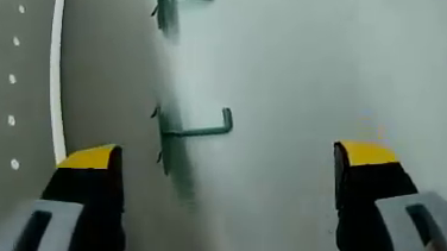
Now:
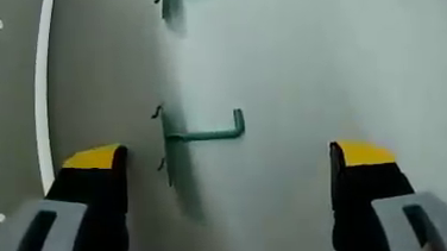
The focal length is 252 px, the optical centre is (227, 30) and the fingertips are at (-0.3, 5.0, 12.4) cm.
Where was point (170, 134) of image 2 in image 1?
[166, 130]
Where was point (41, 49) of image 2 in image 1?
[53, 57]
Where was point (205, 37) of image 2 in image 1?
[198, 43]
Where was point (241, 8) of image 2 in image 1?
[233, 15]
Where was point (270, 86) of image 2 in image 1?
[259, 86]
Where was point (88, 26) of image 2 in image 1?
[95, 37]
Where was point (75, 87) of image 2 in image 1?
[86, 92]
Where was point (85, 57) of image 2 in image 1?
[93, 65]
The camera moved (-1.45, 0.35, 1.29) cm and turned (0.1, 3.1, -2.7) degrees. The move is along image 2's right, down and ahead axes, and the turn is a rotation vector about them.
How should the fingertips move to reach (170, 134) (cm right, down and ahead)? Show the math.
Match in image 1: (166, 130)
Lens distortion: too large to triangulate
Estimated depth: about 12.2 cm
Right of the camera: about -3.0 cm
Down from the camera: about 5.4 cm
Offset = (right, down, depth) - fingertips = (-3.0, 5.4, 12.2) - (-0.3, 5.0, 12.4) = (-2.7, 0.4, -0.2) cm
Between the fingers? maybe
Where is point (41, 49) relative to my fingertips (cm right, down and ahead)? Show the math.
Match in image 1: (53, 57)
Lens distortion: too large to triangulate
Estimated depth: about 13.8 cm
Right of the camera: about -12.8 cm
Down from the camera: about 1.3 cm
Offset = (right, down, depth) - fingertips = (-12.8, 1.3, 13.8) - (-0.3, 5.0, 12.4) = (-12.5, -3.7, 1.4) cm
Between the fingers? no
